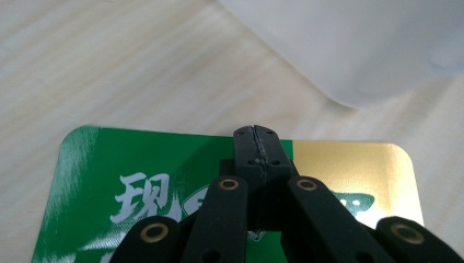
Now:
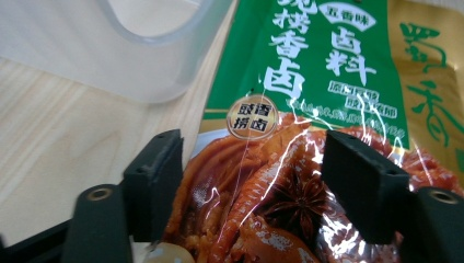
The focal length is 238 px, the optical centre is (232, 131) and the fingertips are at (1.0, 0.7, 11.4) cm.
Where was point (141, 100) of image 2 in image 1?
[325, 92]
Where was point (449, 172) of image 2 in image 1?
out of view
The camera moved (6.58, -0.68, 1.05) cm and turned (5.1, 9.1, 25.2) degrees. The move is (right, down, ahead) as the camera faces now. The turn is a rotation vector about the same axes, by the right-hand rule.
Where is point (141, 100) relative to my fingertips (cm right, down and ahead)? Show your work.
In image 1: (325, 92)
Lens distortion: small
Corrected for the turn = (325, 92) rotated by (-5.1, -9.1, -25.2) degrees = (264, 88)
Parallax in x = 264 - 141 = 123 px
Pixels from centre = 264 - 232 = 32 px
Depth = (focal length * move right - pixels from centre * move ahead) / parallax = (238 * 6.58 - 32 * 1.05) / 123 = (1566.04 - 33.6) / 123 = 1532.44 / 123 = 12.5 cm
Right of the camera = (x - centre x) * depth / focal length = (141 - 232) * 12.5 / 238 = -4.8 cm
Down from the camera = (y - centre y) * depth / focal length = (100 - 131) * 12.5 / 238 = -1.6 cm
Offset = (right, down, depth) - fingertips = (-4.8, -1.6, 12.5) - (1.0, 0.7, 11.4) = (-5.8, -2.3, 1.1) cm
Between the fingers? no
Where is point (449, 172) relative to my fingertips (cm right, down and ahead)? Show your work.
In image 1: out of view, so can't triangulate
Depth ≈ 12.0 cm
Right of the camera = (x - centre x) * depth / focal length = (449 - 232) * 12.0 / 238 = 10.9 cm
Down from the camera = (y - centre y) * depth / focal length = (172 - 131) * 12.0 / 238 = 2.1 cm
Offset = (right, down, depth) - fingertips = (10.9, 2.1, 12.0) - (1.0, 0.7, 11.4) = (9.9, 1.4, 0.6) cm
Between the fingers? no
